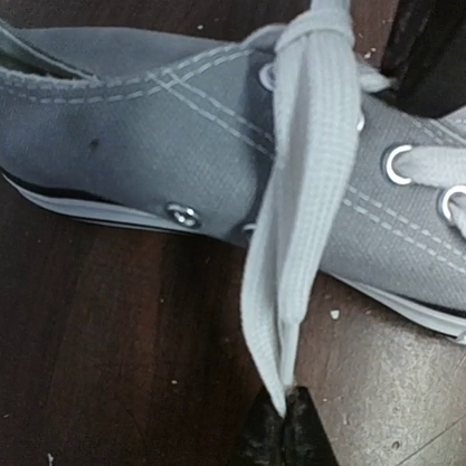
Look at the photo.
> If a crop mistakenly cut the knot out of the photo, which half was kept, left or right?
Left
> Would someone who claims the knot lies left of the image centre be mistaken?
Yes
